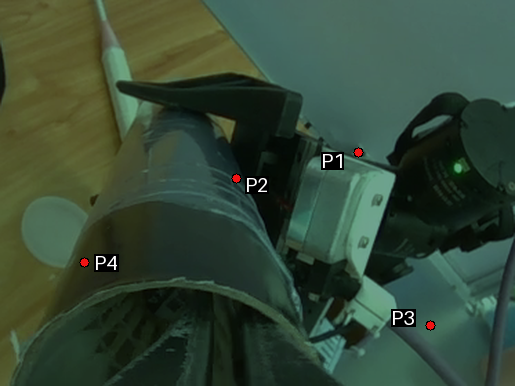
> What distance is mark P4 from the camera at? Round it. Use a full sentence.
Along the camera's viewing axis, mark P4 is 14cm out.
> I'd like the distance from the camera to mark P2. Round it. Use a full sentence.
The image puts mark P2 at a depth of 22cm.
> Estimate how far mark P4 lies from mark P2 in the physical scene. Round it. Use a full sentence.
The distance separating mark P2 and mark P4 is roughly 9cm.
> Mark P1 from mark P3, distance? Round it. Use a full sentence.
A string stretched from mark P1 to mark P3 would measure 28cm.
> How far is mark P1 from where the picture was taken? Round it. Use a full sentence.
The image puts mark P1 at a depth of 93cm.
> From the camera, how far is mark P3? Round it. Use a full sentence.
Measured from the camera, mark P3 is 83cm away.
